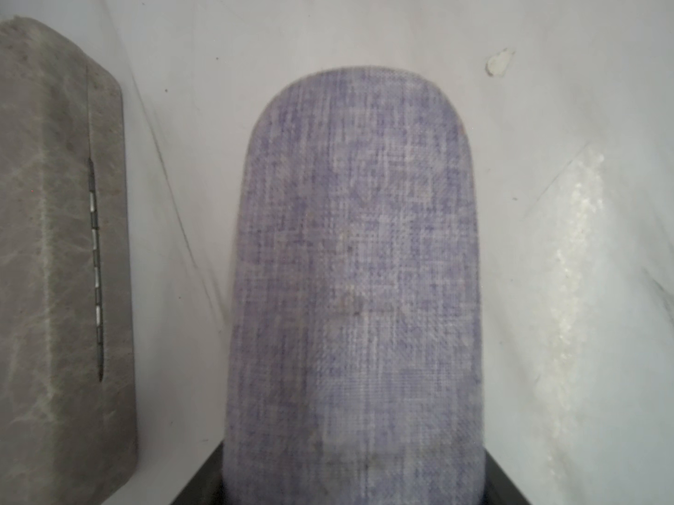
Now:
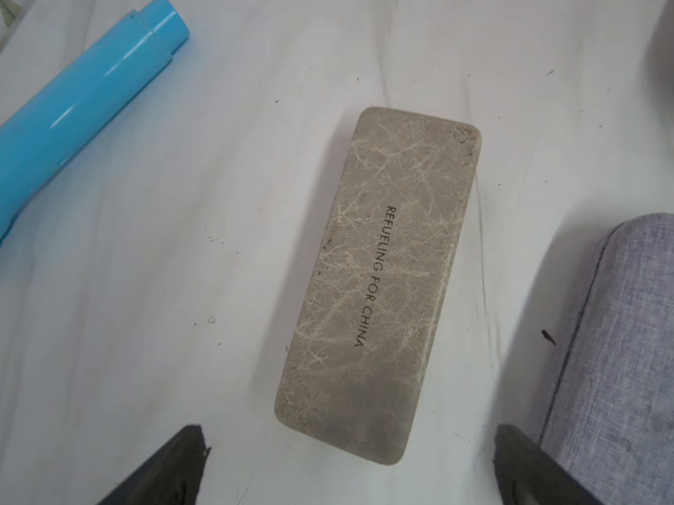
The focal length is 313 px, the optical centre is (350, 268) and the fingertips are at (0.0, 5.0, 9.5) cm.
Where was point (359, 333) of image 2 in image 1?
out of view
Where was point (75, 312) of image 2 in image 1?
out of view
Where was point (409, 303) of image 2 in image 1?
[5, 305]
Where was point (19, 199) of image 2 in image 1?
out of view
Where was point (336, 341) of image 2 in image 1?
out of view
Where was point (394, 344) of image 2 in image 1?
[2, 371]
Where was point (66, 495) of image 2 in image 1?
out of view
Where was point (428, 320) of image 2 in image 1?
[32, 318]
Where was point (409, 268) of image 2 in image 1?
out of view
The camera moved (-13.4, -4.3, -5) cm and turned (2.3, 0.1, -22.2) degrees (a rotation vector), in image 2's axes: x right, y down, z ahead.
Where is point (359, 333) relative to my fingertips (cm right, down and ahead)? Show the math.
Same point in image 1: out of view, so can't triangulate
Depth by eye ≈ 15.0 cm
Right of the camera ≈ 0.4 cm
Down from the camera ≈ 2.9 cm
Offset = (right, down, depth) - fingertips = (0.4, 2.9, 15.0) - (0.0, 5.0, 9.5) = (0.4, -2.1, 5.5) cm
Would the fingertips close on that exact spot? no
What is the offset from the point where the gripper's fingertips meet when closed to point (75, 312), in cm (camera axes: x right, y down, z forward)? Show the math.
Same point in image 1: out of view, so can't triangulate
Depth by eye ≈ 21.1 cm
Right of the camera ≈ -18.6 cm
Down from the camera ≈ 2.8 cm
Offset = (right, down, depth) - fingertips = (-18.6, 2.8, 21.1) - (0.0, 5.0, 9.5) = (-18.6, -2.2, 11.6) cm
Would the fingertips close on that exact spot? no
